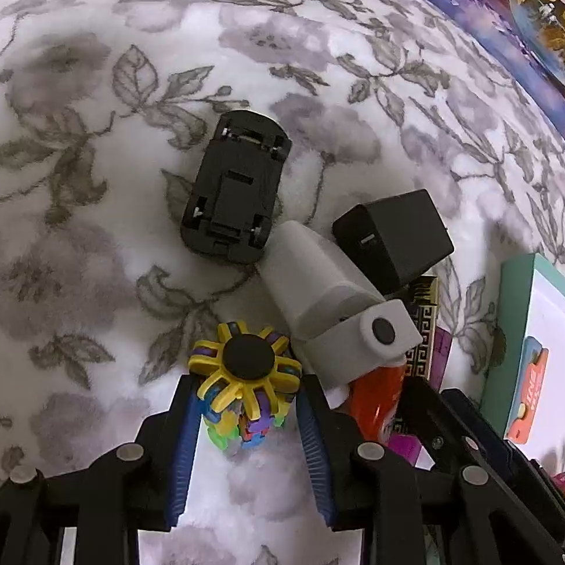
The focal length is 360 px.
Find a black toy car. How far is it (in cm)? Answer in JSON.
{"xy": [235, 198], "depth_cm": 13.5}
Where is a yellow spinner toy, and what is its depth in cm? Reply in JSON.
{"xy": [243, 379], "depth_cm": 10.9}
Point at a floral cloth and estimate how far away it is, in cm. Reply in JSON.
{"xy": [13, 242], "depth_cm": 13.3}
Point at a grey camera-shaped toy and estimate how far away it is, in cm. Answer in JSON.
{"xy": [339, 303], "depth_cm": 12.1}
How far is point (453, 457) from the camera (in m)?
0.100
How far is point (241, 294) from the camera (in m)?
0.156
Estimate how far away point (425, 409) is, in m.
0.127
